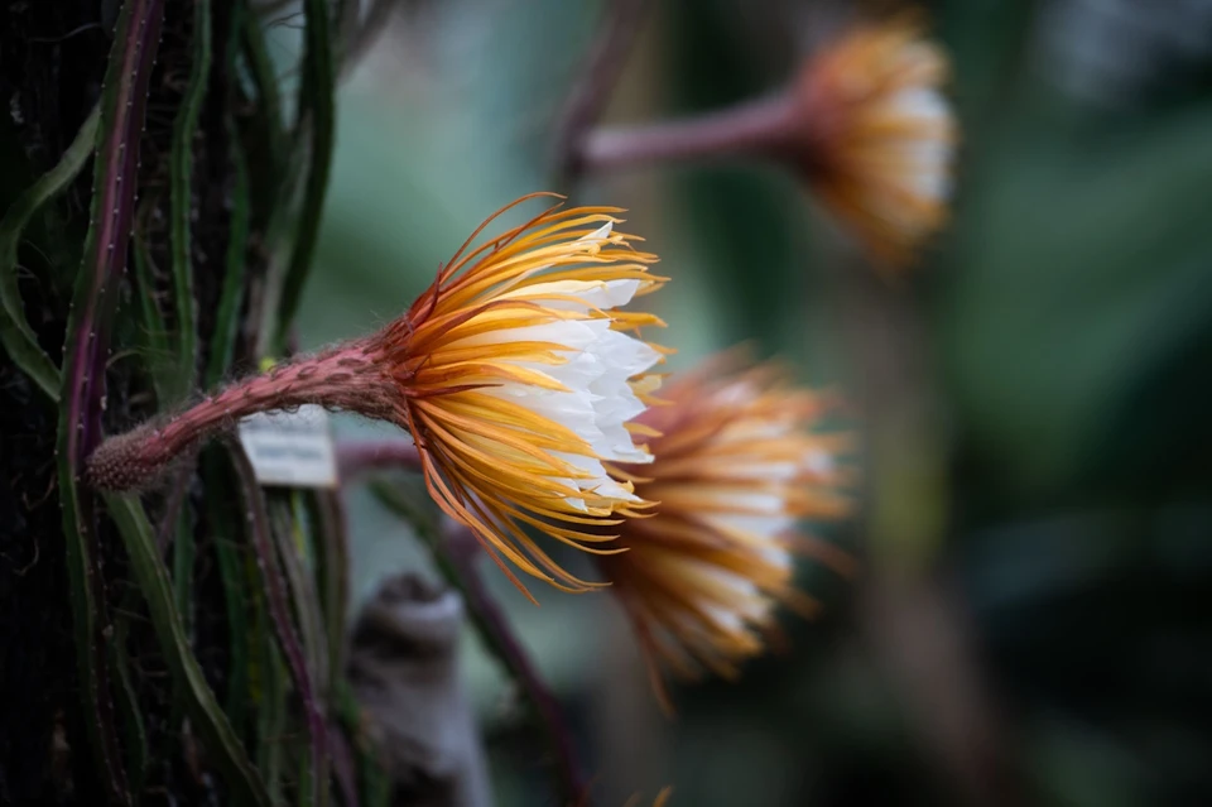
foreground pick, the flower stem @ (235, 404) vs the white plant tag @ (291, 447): flower stem
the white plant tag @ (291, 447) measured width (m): 0.046
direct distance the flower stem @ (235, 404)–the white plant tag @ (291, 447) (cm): 12.7
